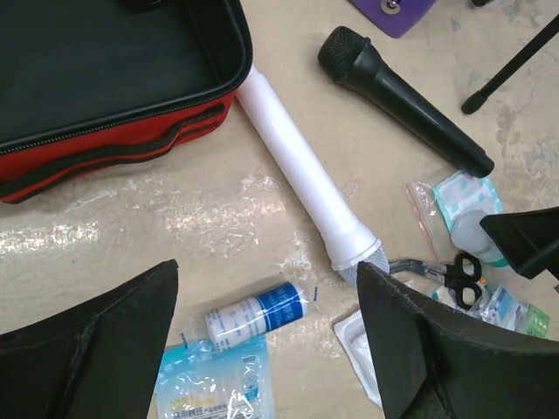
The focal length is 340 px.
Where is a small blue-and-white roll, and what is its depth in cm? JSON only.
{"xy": [261, 312], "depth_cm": 26.8}
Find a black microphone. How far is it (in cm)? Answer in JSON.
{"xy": [403, 96], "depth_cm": 33.9}
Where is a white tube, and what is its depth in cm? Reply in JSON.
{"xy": [302, 171], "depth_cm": 29.4}
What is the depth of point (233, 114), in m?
0.31
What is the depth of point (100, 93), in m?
0.27
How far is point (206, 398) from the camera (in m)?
0.27
